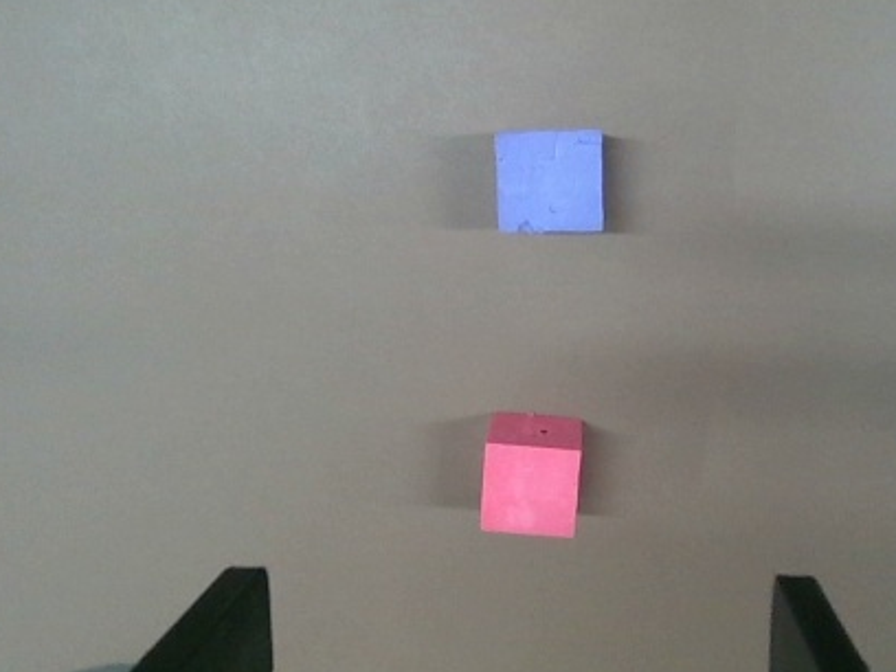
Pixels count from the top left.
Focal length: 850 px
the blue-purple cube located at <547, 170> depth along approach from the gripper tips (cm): 34.0
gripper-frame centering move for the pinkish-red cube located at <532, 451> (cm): left by 1.7, down by 6.2
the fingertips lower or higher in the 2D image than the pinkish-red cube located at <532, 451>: lower
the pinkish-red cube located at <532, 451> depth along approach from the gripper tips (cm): 36.0
